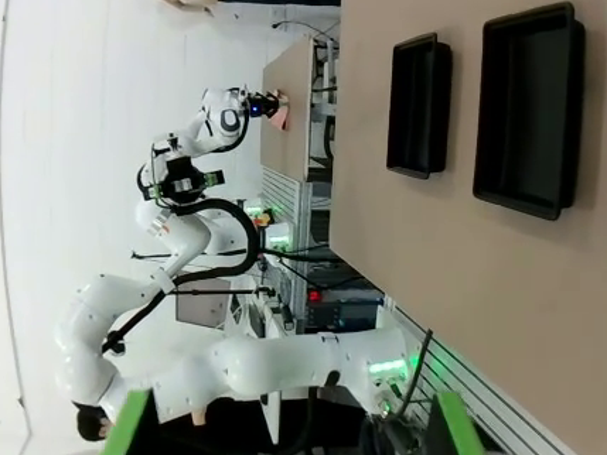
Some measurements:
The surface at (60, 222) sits 334 centimeters from the camera.
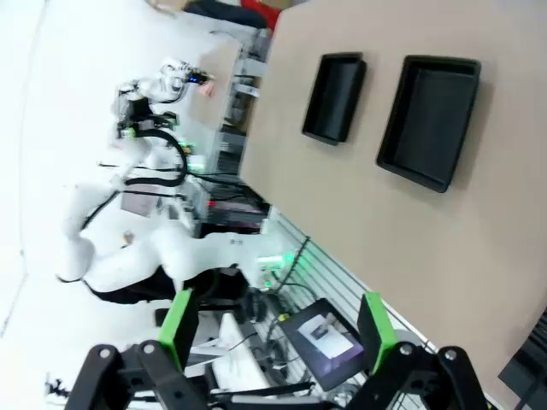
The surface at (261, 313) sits 110 centimeters from the camera.
